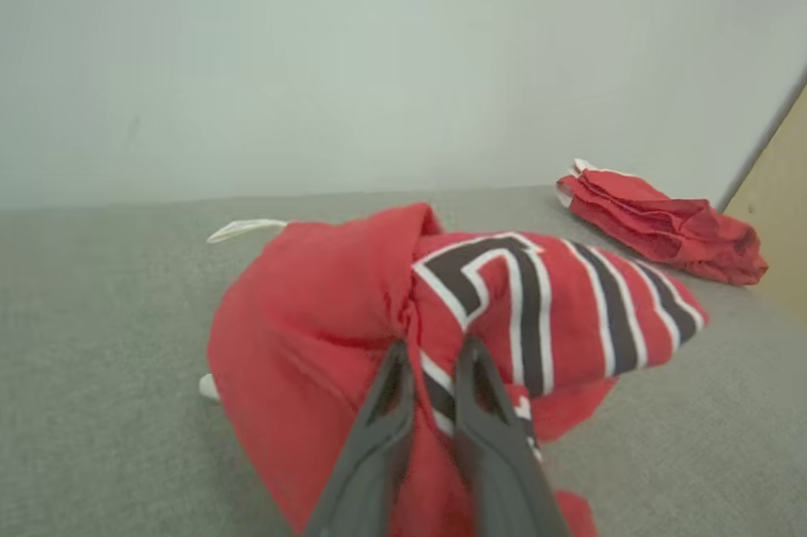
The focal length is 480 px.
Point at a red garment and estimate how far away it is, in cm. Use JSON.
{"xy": [680, 233], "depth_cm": 40.6}
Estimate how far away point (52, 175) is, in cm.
38.3
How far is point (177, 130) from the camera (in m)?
0.420
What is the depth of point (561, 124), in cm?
70.3
